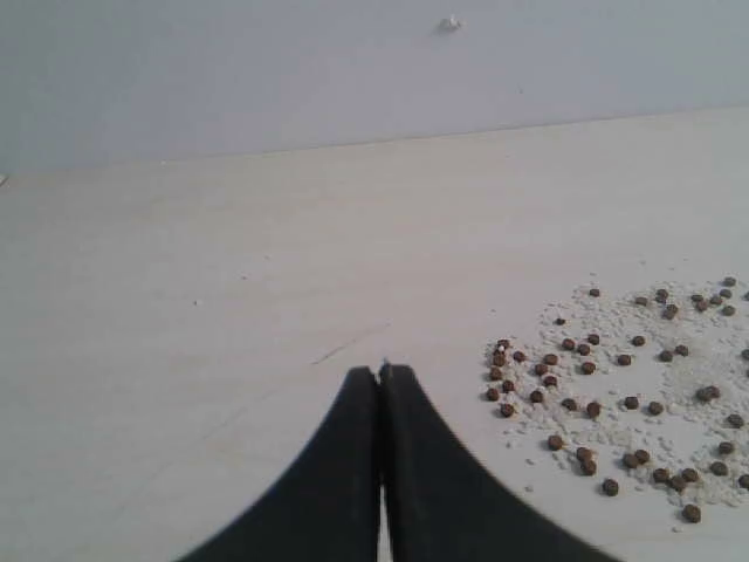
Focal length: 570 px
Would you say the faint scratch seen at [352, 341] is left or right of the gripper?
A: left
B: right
A: left
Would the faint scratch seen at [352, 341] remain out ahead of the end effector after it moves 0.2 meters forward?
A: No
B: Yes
B: Yes
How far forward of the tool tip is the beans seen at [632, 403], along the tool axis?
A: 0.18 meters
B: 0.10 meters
A: 0.18 meters
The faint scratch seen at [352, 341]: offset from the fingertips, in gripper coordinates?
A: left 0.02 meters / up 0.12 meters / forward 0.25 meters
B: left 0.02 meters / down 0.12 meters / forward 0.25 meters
B: left 0.02 meters / down 0.12 meters / forward 0.25 meters
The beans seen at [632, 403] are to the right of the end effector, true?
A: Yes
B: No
A: Yes
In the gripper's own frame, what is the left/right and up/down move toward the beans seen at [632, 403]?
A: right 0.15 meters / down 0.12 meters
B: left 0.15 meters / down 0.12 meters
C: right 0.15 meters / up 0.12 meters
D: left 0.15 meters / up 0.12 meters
A: right 0.15 meters / down 0.12 meters
